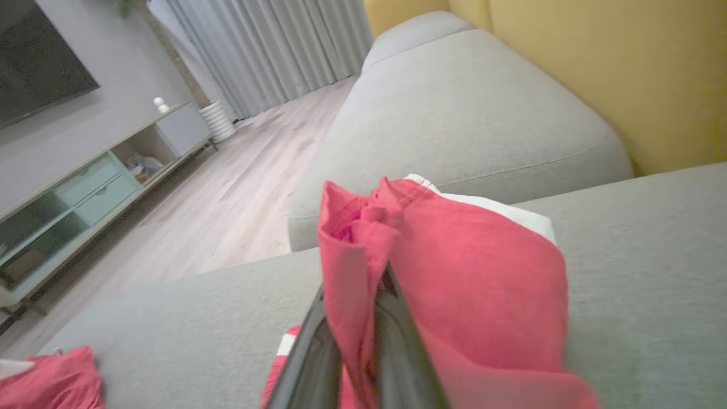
Point (277, 54) has a depth from the camera of 335 cm.
Of point (672, 365) and point (27, 265), the one in front from the camera's view is point (672, 365).
Seen from the camera, point (251, 278) lies at a depth of 36 cm.
Point (253, 61) appears at a camera distance of 341 cm.
The camera is separated from point (228, 397) by 22 cm.
The depth of point (473, 109) is 54 cm.
The Euclidean distance from point (277, 54) to point (253, 61) measures 30 cm.
